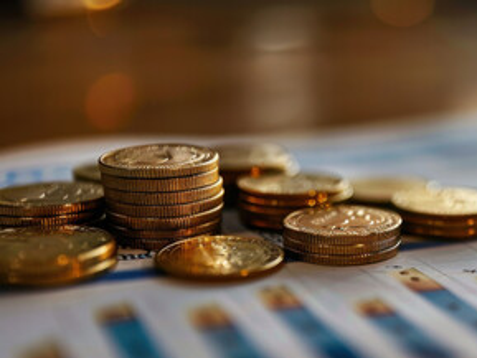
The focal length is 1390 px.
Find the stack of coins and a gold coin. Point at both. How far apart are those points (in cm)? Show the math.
Stack of coins: pixel (162, 193), depth ≈ 27.1 cm
Gold coin: pixel (220, 258), depth ≈ 26.3 cm
Difference in the image plane ≈ 1.7 cm
Depth difference = 27.1 - 26.3 = 0.8 cm
Straight-line distance = √(difference in the image plane² + depth difference²) = √(1.7² + 0.8²) = 1.9 cm
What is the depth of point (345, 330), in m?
0.24
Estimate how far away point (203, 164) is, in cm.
27.5
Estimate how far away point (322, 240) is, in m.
0.27
